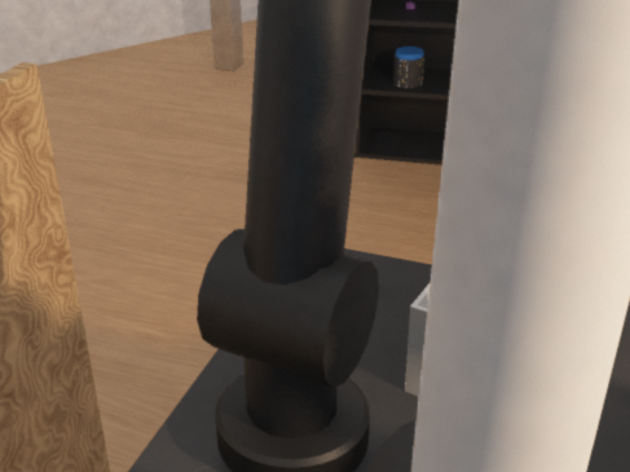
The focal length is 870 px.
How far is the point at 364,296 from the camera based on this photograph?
0.610 m

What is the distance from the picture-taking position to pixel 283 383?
2.015ft

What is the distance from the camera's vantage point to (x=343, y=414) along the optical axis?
0.664m

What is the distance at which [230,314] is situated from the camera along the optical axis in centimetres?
59.0

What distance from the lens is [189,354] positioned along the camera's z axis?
76.86 inches

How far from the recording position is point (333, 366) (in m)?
0.587

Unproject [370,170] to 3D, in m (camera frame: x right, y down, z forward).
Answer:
(0.172, -0.206, 2.738)

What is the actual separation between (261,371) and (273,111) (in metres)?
0.190

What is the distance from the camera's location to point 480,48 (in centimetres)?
26.3

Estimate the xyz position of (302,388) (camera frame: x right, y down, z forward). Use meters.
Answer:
(-0.009, 0.109, 0.618)

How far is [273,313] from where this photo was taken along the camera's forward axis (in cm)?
57.5

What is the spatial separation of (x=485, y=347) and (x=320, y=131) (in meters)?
0.264

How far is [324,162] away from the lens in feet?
1.806

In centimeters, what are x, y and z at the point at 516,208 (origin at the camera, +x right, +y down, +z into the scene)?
(6.2, -0.8, 27.5)
